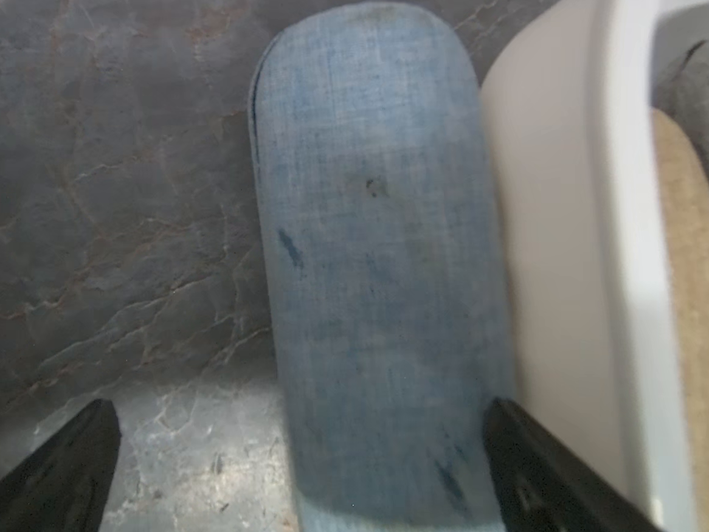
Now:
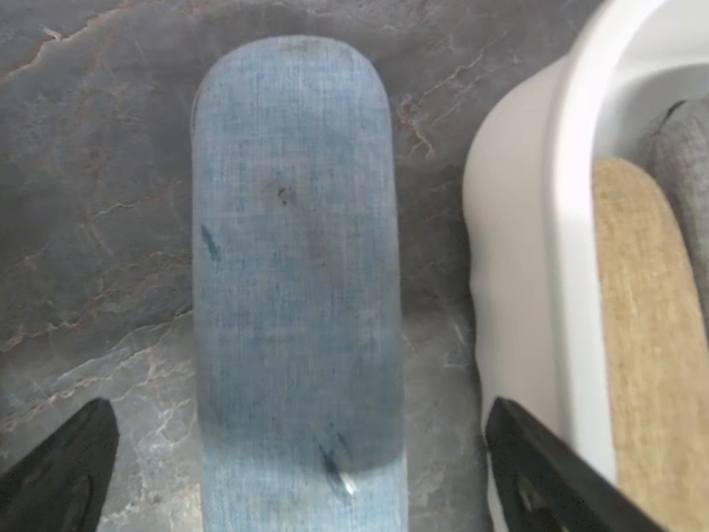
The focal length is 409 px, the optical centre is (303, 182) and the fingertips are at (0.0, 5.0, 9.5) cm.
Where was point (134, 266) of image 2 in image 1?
[122, 235]
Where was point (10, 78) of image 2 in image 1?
out of view
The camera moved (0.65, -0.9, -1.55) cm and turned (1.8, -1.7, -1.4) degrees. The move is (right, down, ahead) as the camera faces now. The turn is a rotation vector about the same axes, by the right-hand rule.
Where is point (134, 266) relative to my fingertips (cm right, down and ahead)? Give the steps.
In image 1: (122, 235)
Lens distortion: small, but non-square pixels can throw off triangulation
Estimated depth ~ 13.7 cm
Right of the camera ~ -5.6 cm
Down from the camera ~ 2.6 cm
Offset = (right, down, depth) - fingertips = (-5.6, 2.6, 13.7) - (0.0, 5.0, 9.5) = (-5.6, -2.4, 4.2) cm
Between the fingers? no
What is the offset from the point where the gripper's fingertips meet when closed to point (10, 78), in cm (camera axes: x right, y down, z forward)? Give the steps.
In image 1: out of view, so can't triangulate
Estimated depth ~ 13.5 cm
Right of the camera ~ -9.7 cm
Down from the camera ~ -3.2 cm
Offset = (right, down, depth) - fingertips = (-9.7, -3.2, 13.5) - (0.0, 5.0, 9.5) = (-9.7, -8.2, 4.0) cm
Between the fingers? no
